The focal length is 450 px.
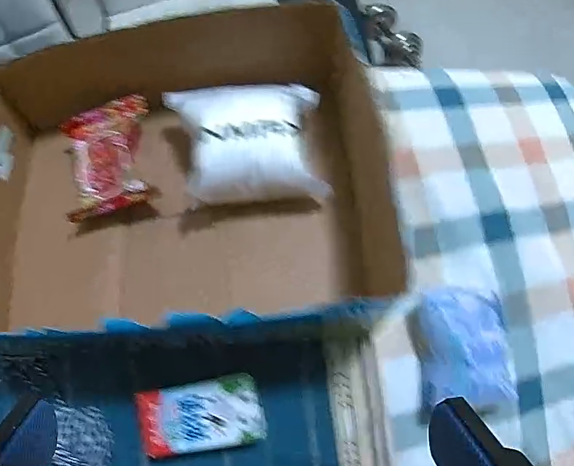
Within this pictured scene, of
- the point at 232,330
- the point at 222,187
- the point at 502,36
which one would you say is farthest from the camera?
the point at 502,36

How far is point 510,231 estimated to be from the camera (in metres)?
0.375

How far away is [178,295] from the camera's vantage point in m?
0.363

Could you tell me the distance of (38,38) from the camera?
80.9 centimetres

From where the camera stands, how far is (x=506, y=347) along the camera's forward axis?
0.337 metres

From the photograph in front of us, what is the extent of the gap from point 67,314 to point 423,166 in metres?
0.348

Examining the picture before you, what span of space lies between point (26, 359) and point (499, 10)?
78.75 inches

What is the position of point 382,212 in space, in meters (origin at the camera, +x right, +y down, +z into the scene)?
(0.064, -0.014, 0.301)

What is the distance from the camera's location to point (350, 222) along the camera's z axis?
38.1 cm

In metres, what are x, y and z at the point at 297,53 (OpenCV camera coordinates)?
(0.012, -0.165, 0.392)

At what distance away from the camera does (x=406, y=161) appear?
40.4 centimetres

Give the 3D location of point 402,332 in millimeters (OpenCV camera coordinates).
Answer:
(94, 78, 348)

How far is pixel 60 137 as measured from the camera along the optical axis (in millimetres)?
429

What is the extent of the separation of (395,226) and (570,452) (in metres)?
0.264

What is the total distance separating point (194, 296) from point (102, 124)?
0.186 metres

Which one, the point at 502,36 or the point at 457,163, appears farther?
the point at 502,36

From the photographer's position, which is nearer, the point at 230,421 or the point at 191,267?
the point at 230,421

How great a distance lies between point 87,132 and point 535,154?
0.443m

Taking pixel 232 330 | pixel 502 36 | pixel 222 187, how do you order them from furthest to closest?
pixel 502 36 > pixel 222 187 > pixel 232 330

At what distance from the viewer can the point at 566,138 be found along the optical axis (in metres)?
0.418

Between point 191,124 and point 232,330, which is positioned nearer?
point 232,330

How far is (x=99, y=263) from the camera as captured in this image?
0.376m

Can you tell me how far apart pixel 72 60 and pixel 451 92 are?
37.6 cm
